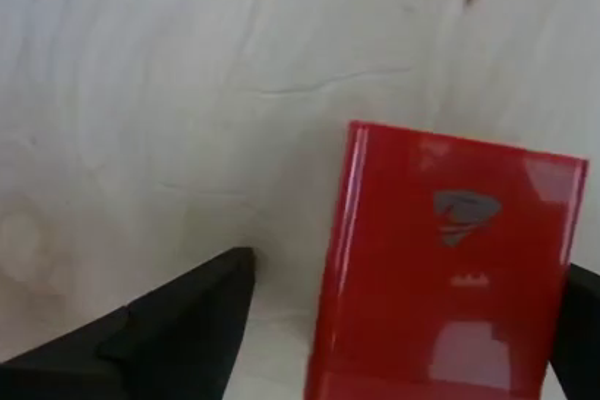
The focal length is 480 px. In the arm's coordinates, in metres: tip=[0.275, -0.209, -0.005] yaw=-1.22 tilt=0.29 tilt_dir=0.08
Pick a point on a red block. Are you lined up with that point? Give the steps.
Red block: pixel (448, 284)
Spot straight below the gripper: (387, 270)
Gap right in the picture ≈ 0.007 m
Gap up in the picture ≈ 0.003 m
Picture right, in the arm's axes = (cos(yaw), sin(yaw)) = (cos(-1.22), sin(-1.22)) = (0.344, -0.939)
Picture up, in the arm's axes = (-sin(yaw), cos(yaw)) = (0.939, 0.344)
Move = gap right · picture right + gap up · picture up = 0.007 · (0.344, -0.939) + 0.003 · (0.939, 0.344) = (0.005, -0.006) m
Target = tip + move = (0.275, -0.209) + (0.005, -0.006) = (0.280, -0.215) m
Distance to move = √(0.005² + (-0.006)²) = 0.008 m
Lined up (within 0.02 m)? 0.008 < 0.02, so yes
